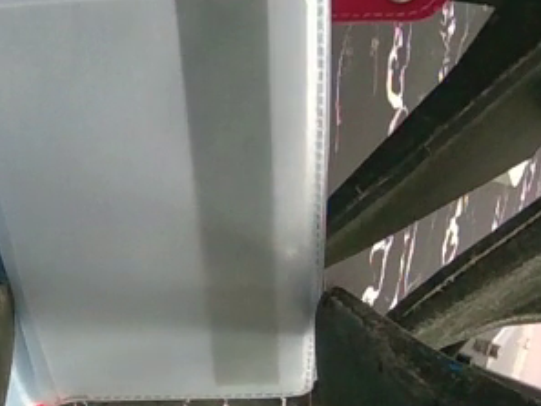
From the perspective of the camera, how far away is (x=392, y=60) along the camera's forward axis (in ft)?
0.969

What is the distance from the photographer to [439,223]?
1.341 feet

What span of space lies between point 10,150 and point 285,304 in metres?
0.055

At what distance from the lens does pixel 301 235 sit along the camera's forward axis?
13.4 centimetres

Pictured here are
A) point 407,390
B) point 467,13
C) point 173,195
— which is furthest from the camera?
point 467,13

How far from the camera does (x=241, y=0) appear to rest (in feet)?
0.362

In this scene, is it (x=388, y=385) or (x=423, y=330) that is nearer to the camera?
(x=388, y=385)

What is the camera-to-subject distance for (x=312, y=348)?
0.150 m

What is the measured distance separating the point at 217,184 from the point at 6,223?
37mm

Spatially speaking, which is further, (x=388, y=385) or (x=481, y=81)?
(x=481, y=81)

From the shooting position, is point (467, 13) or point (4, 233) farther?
point (467, 13)

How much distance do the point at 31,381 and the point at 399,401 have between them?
0.081 m

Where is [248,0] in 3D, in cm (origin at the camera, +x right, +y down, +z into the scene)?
(-0.3, -2.8, 11.0)

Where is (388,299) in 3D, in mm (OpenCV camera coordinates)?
(53, 44, 372)

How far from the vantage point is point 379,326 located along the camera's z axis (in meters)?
0.123

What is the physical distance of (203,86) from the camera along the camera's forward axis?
11.7cm

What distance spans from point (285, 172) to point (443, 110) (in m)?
0.031

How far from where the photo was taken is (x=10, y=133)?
0.120 metres

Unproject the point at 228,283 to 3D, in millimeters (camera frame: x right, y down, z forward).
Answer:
(-8, 14, 139)

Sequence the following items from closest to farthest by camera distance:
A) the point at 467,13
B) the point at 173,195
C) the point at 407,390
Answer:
1. the point at 407,390
2. the point at 173,195
3. the point at 467,13

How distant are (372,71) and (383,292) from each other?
4.63 inches

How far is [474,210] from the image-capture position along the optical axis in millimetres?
450

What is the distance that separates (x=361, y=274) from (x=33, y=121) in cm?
22.7
